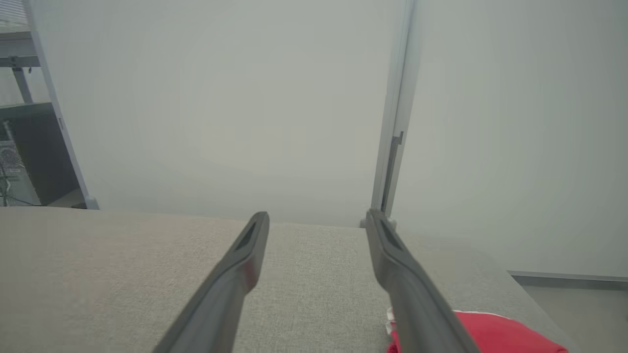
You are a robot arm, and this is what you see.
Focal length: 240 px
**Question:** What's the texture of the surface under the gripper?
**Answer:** Finely speckled

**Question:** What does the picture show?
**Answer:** A two-fingered gripper is held over a light, speckled surface with a piece of red fabric on it, in front of pale panels.

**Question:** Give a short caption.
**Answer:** Gripper near red cloth

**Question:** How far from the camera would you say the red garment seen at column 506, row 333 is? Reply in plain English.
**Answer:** The z-distance from the camera to the red garment seen at column 506, row 333 is 20.4 cm.

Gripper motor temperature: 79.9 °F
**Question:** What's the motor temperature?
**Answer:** The gripper motor temperature is 79.9 °F.

